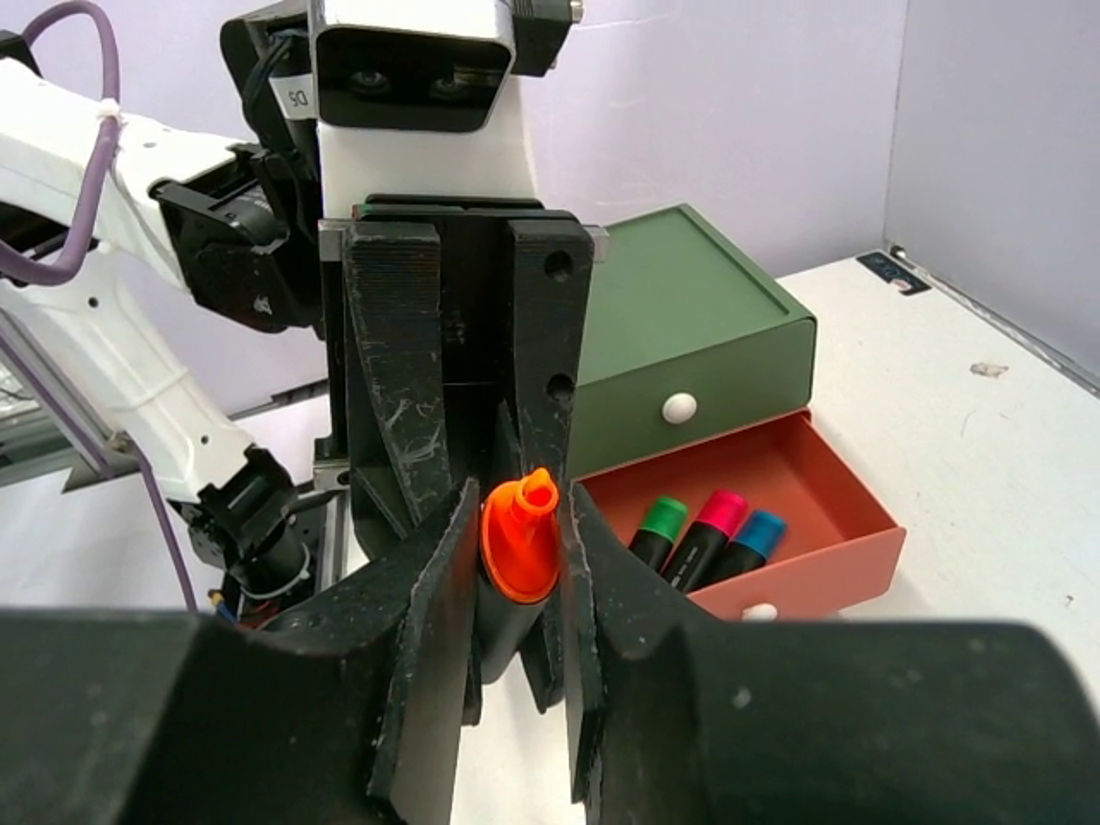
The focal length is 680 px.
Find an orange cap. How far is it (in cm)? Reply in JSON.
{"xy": [518, 519], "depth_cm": 13.2}
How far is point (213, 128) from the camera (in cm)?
65.2
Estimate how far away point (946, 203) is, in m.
0.767
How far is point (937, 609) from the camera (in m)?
0.478
